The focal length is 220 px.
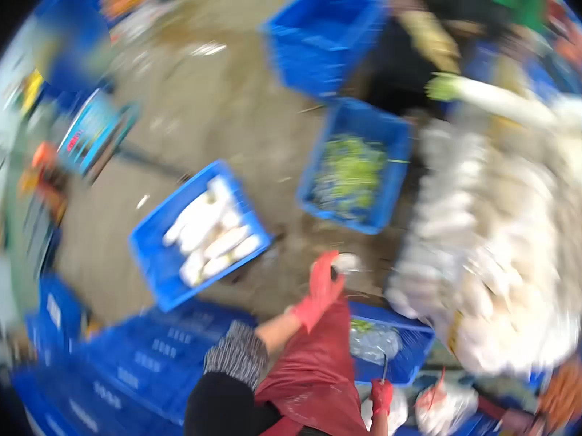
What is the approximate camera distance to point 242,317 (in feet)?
4.08

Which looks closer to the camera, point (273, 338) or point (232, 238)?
point (273, 338)

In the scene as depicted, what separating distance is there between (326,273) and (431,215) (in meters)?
0.62

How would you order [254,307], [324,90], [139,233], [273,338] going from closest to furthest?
[273,338] → [139,233] → [324,90] → [254,307]

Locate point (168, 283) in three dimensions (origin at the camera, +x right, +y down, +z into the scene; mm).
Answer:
(-563, 294, 882)

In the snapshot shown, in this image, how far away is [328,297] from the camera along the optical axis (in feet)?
1.68

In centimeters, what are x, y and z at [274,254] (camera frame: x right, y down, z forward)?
(-9.3, 20.6, 125.5)

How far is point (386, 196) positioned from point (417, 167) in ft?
0.75

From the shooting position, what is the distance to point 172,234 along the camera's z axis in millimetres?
1048

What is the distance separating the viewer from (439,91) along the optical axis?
0.38 m

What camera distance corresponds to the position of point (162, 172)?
4.778 ft

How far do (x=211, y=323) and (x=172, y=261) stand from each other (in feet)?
1.26

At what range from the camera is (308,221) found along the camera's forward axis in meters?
1.16

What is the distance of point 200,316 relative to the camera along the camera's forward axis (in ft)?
3.46

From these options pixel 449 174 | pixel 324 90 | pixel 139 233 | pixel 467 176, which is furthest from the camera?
pixel 324 90

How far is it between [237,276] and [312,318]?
87.5 cm

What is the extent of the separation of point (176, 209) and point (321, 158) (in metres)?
0.79

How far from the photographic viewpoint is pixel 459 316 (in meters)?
0.45

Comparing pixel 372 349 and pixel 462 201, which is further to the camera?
pixel 372 349

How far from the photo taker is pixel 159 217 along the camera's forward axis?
2.918 feet

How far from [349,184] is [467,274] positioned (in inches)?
33.13

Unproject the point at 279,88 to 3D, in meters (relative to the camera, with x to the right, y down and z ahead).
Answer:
(-0.083, -0.822, 1.246)

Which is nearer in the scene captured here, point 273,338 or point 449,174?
point 273,338
